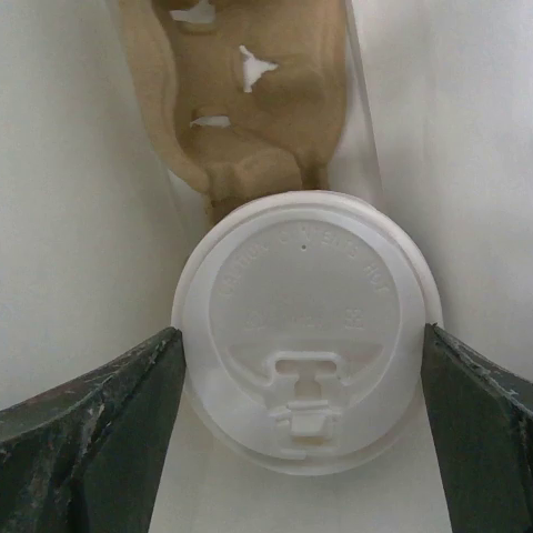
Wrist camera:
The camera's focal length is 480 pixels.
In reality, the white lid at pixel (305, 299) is 7 cm wide.
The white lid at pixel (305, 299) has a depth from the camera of 14 cm.
